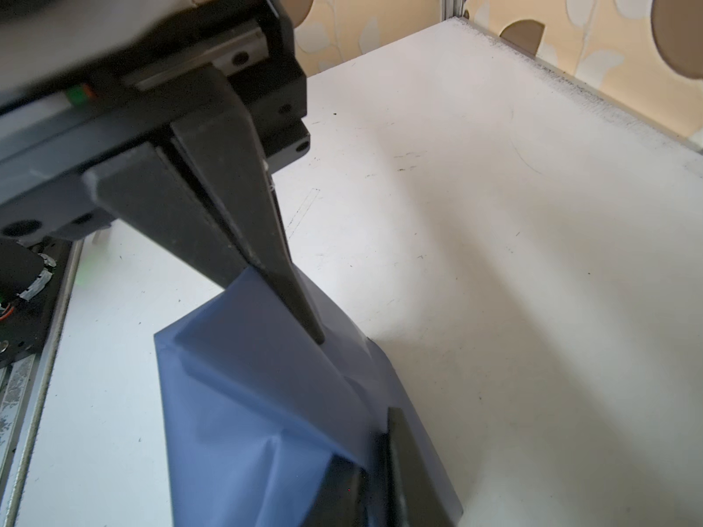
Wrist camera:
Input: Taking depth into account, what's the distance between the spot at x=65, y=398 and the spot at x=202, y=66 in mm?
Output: 366
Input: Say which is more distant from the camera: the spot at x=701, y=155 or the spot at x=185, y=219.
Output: spot at x=701, y=155
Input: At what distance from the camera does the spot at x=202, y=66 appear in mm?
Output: 91
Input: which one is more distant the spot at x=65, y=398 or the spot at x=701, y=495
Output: spot at x=65, y=398
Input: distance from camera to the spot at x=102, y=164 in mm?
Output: 82
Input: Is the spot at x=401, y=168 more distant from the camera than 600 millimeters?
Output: nope
